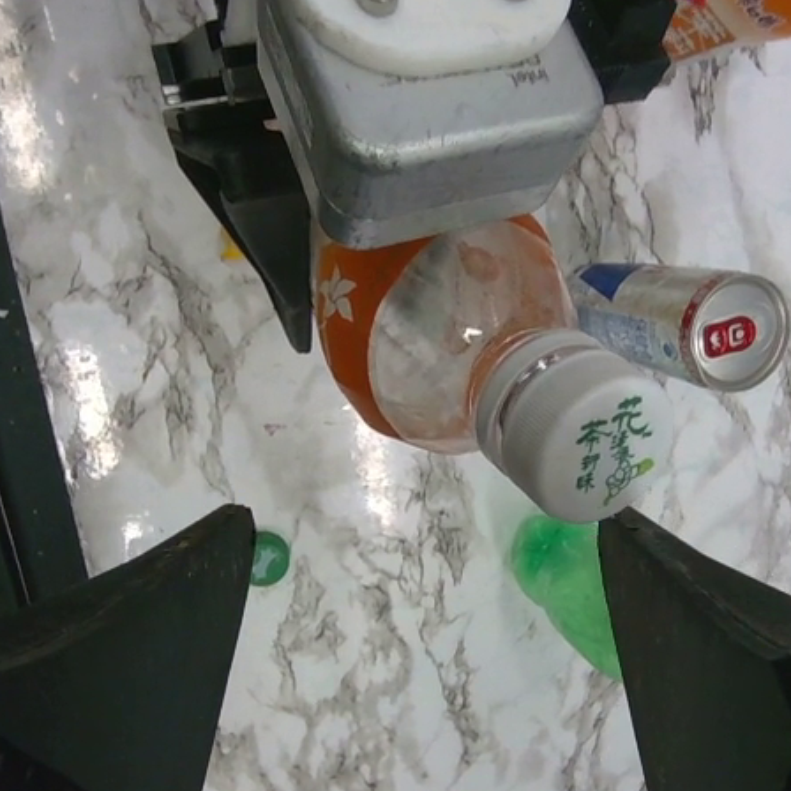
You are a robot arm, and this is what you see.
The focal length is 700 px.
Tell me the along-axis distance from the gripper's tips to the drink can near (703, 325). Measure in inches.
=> 5.5 inches
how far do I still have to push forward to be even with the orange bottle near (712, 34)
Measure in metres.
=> 0.205 metres
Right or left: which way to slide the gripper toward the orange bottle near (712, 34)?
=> right
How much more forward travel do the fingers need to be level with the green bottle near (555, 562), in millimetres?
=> 116 millimetres
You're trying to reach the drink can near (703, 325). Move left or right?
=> right
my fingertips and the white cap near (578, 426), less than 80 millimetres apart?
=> yes
